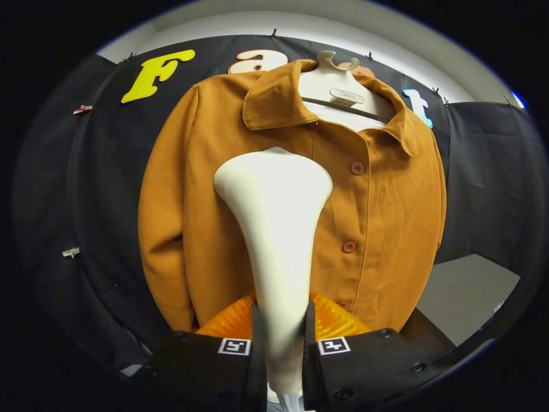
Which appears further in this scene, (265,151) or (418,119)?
(418,119)

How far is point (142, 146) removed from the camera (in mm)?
485

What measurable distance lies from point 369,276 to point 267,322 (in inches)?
6.42

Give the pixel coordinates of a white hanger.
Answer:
(341, 85)

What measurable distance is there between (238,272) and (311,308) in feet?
0.32

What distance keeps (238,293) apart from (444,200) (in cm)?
34.5

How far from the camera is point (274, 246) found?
0.364 ft

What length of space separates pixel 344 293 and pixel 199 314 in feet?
0.60

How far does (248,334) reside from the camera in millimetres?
76

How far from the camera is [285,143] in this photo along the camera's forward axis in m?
0.18

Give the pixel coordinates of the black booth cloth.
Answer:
(492,182)

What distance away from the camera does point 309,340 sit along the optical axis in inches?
2.66

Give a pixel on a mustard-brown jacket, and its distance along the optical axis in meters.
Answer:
(389, 217), 0.197 meters

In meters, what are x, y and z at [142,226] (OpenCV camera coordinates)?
(-0.140, 0.023, 0.160)

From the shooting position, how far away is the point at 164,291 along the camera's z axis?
170 millimetres

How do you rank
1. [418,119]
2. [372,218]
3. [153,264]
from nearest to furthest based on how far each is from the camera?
[153,264] → [372,218] → [418,119]

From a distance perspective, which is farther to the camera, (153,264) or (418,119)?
(418,119)

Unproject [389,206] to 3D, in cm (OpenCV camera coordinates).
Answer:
(13.9, 0.0, 19.6)

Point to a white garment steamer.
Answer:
(275, 217)

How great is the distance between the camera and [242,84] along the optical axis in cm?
17.5

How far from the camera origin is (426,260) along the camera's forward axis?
20.6 cm
